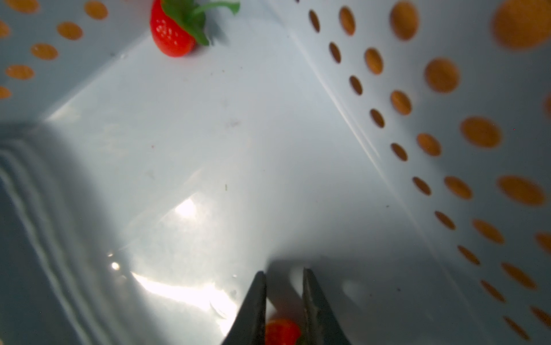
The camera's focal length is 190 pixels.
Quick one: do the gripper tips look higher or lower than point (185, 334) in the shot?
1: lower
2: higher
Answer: 2
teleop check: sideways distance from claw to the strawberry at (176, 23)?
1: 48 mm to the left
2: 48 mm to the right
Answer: 1
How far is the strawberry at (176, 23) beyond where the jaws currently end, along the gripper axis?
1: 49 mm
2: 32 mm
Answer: 1
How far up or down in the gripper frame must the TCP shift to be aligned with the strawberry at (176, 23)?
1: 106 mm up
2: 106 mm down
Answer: 1
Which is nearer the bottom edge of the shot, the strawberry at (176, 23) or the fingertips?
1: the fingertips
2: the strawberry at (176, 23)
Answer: 1
